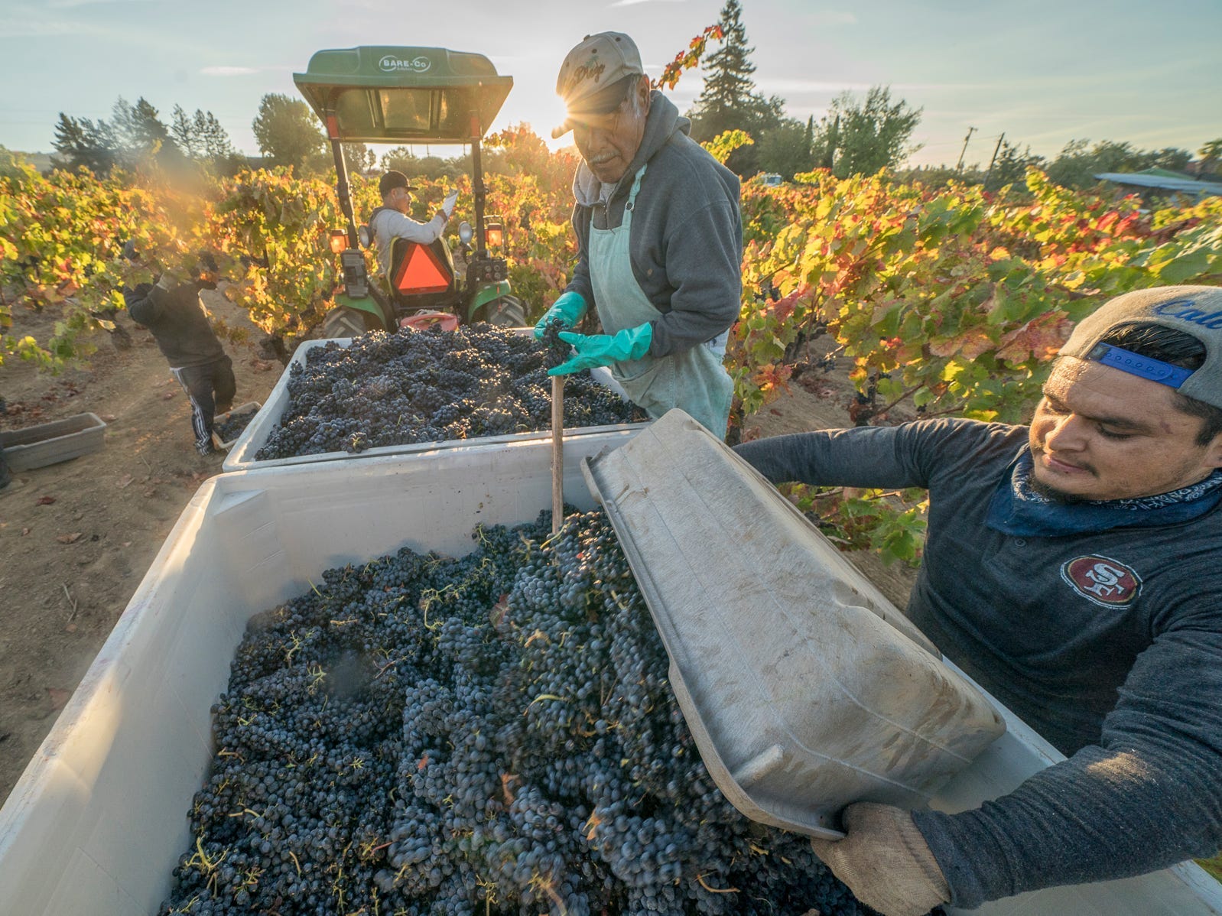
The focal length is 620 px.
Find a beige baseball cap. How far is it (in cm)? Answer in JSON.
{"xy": [596, 76], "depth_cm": 131.0}
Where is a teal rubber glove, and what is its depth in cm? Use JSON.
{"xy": [604, 349], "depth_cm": 156.1}
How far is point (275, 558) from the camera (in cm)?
143.0
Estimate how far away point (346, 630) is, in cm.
132.9
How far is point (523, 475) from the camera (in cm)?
155.4
